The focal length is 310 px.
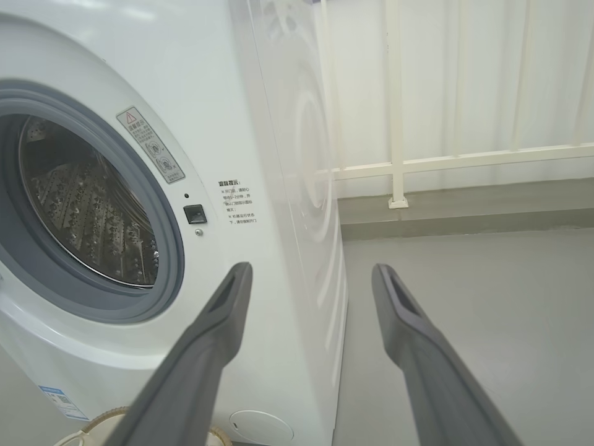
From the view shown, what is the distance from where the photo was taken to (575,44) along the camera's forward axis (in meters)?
0.947

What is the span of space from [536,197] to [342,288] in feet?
2.879

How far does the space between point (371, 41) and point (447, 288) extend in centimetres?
87.9

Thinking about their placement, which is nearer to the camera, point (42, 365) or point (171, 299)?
point (171, 299)

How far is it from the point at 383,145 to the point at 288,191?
99.1 cm

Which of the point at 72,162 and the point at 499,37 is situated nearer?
the point at 72,162

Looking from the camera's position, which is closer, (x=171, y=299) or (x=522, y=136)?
(x=171, y=299)

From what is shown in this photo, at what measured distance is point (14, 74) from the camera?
321 mm

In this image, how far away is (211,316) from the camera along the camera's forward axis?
0.269 ft

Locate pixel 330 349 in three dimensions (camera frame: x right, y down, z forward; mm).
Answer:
(61, 230, 539)

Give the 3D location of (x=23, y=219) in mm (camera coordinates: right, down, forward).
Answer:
(-447, -6, 494)

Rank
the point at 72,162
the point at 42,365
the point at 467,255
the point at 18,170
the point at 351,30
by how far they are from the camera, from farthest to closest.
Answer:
the point at 351,30
the point at 467,255
the point at 72,162
the point at 42,365
the point at 18,170

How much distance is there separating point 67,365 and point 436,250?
1053 millimetres

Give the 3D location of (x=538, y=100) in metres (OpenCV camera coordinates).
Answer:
(0.829, -0.423, 1.036)

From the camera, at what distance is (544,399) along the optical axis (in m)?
0.519

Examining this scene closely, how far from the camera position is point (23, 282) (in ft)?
1.556

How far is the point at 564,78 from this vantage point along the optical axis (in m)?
0.989

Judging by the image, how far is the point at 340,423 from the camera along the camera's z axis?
0.557 metres

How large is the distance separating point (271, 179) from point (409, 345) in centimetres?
24.9

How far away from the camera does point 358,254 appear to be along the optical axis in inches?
43.80

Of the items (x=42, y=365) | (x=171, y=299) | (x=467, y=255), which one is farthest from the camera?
(x=467, y=255)

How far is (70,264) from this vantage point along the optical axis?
531 millimetres

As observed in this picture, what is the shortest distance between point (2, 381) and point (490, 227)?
1.626 metres
